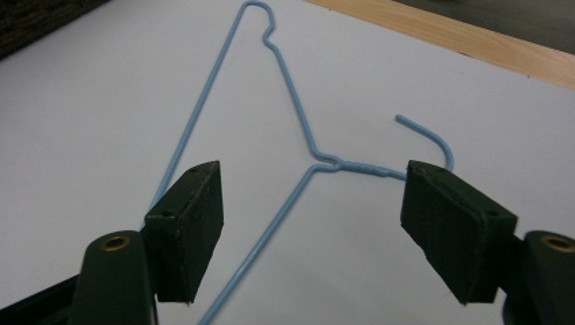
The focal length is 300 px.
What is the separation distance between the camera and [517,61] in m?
0.297

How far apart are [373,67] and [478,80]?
91mm

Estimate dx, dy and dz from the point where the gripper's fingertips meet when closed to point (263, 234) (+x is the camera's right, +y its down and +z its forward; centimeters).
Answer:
(-2.3, 3.8, 6.7)

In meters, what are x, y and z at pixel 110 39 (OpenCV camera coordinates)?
(-0.173, -0.120, 0.286)

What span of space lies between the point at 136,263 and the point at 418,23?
0.371 m

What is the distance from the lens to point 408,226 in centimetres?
10.2

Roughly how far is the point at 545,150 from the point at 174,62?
1.017ft

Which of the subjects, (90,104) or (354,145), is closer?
(354,145)

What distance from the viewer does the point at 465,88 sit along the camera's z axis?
0.824ft

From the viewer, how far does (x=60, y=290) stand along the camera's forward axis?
2.40 inches

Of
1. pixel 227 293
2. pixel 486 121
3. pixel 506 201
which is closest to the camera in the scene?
pixel 227 293

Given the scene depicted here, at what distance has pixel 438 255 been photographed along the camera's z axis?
8.4 cm

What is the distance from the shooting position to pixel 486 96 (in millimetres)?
246

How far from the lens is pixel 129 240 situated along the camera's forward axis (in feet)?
0.222

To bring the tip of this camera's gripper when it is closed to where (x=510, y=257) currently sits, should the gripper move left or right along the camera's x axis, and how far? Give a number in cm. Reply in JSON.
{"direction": "right", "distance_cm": 4.4}

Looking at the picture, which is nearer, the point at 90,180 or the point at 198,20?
the point at 90,180

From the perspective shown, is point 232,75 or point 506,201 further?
point 232,75

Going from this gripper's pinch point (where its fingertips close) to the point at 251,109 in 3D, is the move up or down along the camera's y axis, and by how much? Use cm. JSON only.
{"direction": "up", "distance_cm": 4.9}

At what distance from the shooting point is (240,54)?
0.902 feet

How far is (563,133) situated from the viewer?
0.226m

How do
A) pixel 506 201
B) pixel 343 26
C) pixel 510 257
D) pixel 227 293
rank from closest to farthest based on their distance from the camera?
1. pixel 510 257
2. pixel 227 293
3. pixel 506 201
4. pixel 343 26

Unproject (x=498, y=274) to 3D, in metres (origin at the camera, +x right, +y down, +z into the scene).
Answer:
(0.051, 0.027, 0.071)

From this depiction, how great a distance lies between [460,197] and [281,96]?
187mm

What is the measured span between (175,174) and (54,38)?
8.45 inches

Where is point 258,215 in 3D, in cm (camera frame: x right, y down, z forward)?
(-1.8, 3.4, 18.7)

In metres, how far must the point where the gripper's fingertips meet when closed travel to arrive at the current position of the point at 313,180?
0.090

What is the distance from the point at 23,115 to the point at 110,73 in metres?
0.072
